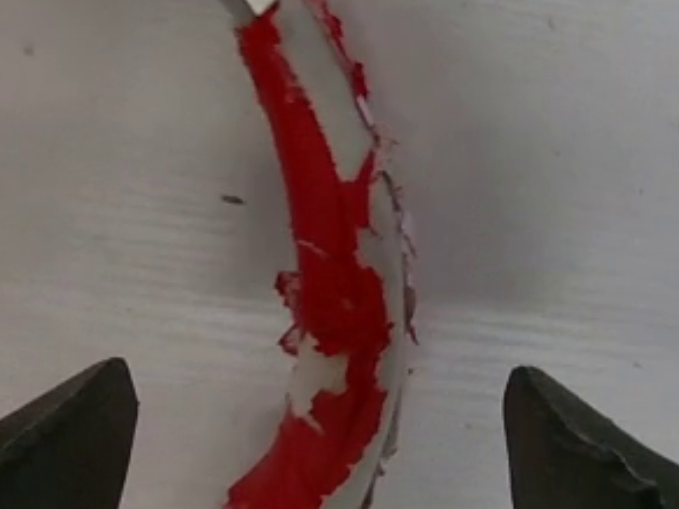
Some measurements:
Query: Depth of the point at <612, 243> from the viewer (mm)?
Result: ~191 mm
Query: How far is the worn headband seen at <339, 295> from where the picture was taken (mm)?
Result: ~165 mm
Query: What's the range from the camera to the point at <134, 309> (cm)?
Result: ~20.4 cm
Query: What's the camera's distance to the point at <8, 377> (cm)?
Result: ~21.2 cm
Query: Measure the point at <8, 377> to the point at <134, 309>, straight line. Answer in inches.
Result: ~1.4 in
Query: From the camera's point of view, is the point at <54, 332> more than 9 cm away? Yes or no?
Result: yes
